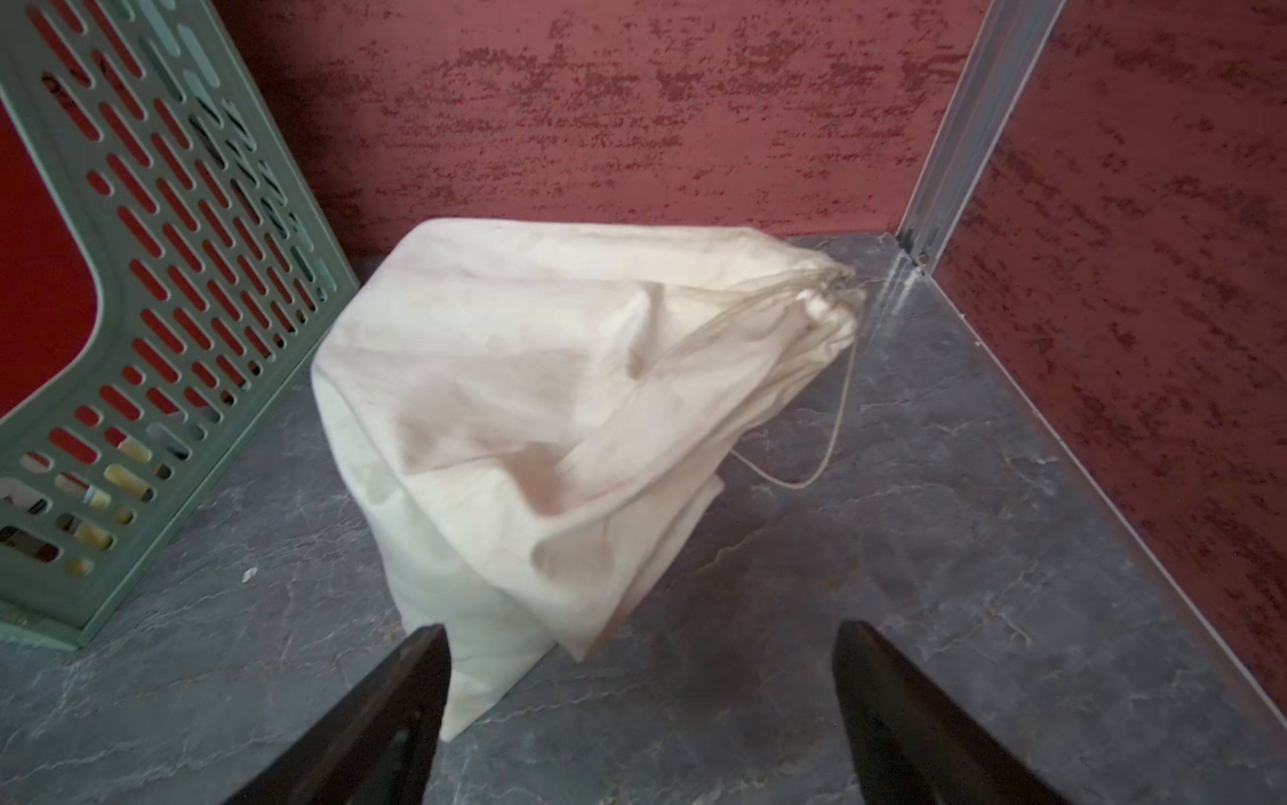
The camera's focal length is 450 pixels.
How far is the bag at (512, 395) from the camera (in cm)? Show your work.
Physical span ~ 14.2 cm
Opposite edges: (371, 280), (686, 537)
Span in the image = sqrt((686 - 371)**2 + (537 - 280)**2) = 407 px
Depth = focal length * physical span / span in the image = 450 * 14.2 / 407 = 15.7 cm
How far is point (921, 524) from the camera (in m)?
0.24
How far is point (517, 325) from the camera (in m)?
0.17
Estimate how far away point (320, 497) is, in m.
0.26
